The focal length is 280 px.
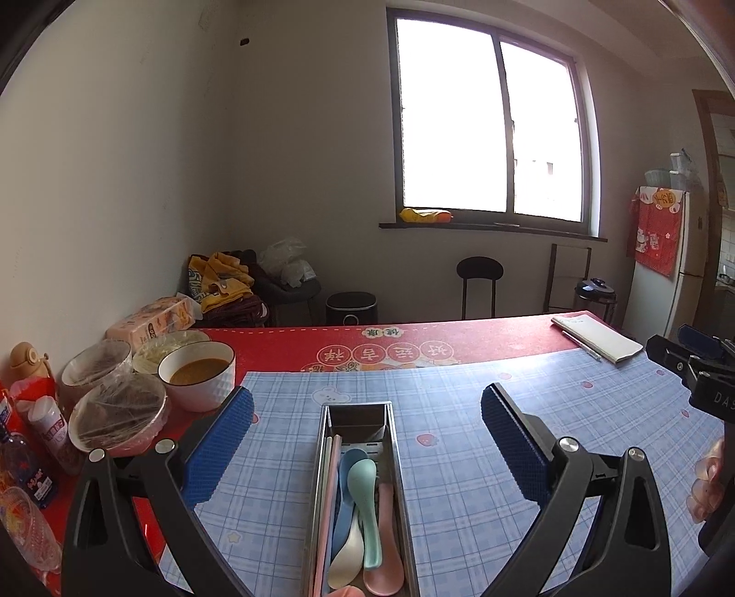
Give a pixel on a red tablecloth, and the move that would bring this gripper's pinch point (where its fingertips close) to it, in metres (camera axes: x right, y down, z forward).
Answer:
(285, 342), offset (-0.185, 0.052, 0.505)

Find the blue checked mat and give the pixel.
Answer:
(460,381)

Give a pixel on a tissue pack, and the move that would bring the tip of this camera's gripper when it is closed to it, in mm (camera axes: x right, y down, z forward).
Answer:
(152, 322), offset (-532, 7, 429)

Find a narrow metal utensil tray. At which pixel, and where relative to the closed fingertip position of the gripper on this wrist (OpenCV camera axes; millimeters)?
(395, 464), offset (34, 140, 145)

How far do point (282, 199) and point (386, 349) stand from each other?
100.1cm

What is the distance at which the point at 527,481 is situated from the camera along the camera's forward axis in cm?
6.4

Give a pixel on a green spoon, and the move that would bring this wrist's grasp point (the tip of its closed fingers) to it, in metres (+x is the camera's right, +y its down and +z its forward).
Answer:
(365, 496), offset (0.001, 0.164, 0.115)

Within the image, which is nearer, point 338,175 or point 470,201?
point 338,175

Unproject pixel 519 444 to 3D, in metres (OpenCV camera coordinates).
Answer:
(0.050, 0.045, 0.073)

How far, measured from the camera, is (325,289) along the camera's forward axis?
1405mm

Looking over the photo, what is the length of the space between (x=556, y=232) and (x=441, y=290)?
0.829m

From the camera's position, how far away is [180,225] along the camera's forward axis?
2.829ft

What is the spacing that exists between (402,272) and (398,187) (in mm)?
431

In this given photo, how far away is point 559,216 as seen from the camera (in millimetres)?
1481

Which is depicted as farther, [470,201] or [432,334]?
[470,201]

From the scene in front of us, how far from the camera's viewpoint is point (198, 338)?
0.575m

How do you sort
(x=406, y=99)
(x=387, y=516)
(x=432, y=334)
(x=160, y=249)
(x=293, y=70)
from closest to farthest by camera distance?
(x=387, y=516)
(x=432, y=334)
(x=160, y=249)
(x=293, y=70)
(x=406, y=99)

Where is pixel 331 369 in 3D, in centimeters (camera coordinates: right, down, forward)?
(-6.4, 12.3, 53.3)

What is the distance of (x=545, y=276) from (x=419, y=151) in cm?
102.8

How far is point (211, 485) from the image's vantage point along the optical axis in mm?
67

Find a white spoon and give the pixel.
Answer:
(347,556)

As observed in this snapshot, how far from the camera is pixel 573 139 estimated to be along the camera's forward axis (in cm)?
129.8

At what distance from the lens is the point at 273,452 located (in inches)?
13.16
